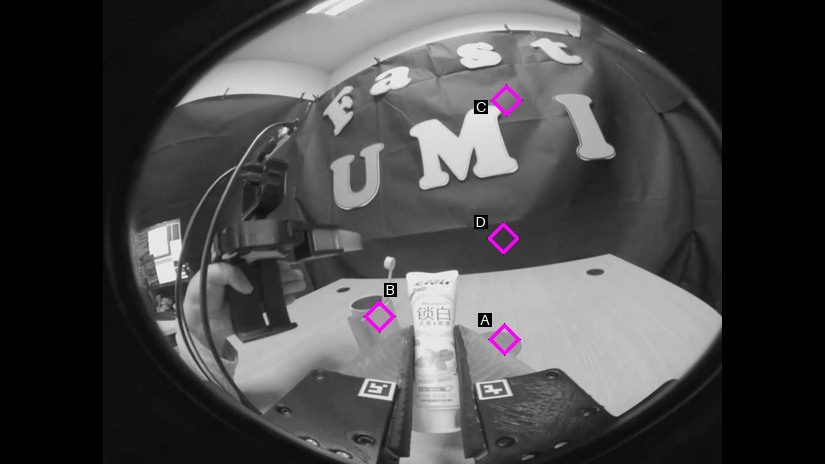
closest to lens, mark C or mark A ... mark A
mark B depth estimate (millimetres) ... 313
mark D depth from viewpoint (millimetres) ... 623
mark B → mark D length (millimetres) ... 483
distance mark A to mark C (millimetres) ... 845
